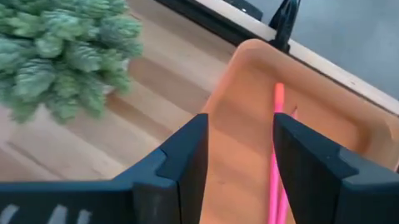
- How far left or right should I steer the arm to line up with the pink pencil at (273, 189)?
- right 5.0 centimeters
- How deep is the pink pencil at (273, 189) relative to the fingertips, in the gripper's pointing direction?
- 14.1 centimeters
